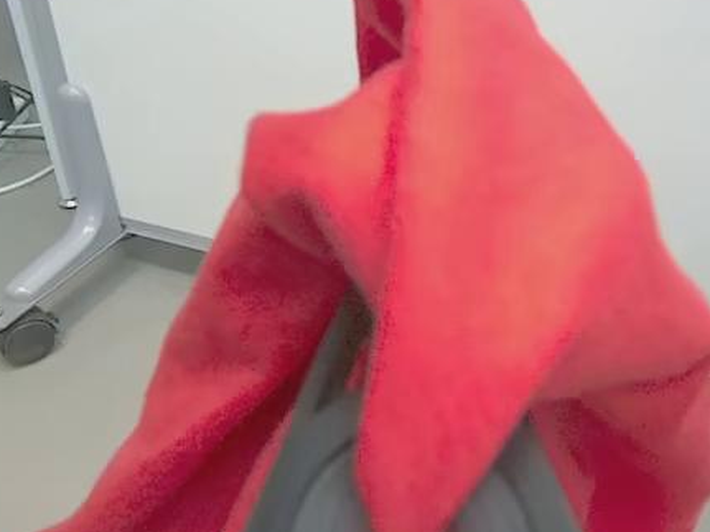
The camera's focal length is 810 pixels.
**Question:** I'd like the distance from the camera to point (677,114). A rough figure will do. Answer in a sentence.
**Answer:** That's 599 millimetres.

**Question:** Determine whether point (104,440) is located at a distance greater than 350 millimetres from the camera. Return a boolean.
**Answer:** true

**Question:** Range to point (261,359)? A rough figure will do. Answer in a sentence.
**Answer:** Its depth is about 99 millimetres.

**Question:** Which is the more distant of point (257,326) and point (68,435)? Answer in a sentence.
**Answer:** Point (68,435) is the more distant one.

